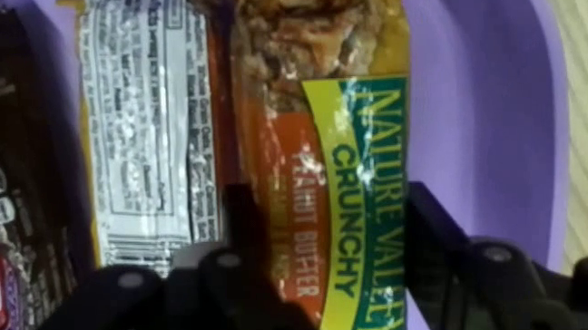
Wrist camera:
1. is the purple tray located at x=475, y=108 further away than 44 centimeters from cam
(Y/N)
N.
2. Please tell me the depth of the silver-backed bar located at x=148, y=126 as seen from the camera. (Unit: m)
It's 0.167 meters away.
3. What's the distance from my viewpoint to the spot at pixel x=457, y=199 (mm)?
It's 212 millimeters away.
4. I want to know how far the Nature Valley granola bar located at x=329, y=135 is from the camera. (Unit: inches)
5.8 inches or so.
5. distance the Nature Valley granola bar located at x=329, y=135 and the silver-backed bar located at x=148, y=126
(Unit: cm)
About 4.9 centimeters.
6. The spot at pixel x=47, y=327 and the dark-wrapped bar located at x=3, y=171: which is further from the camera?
The dark-wrapped bar located at x=3, y=171 is the farther one.
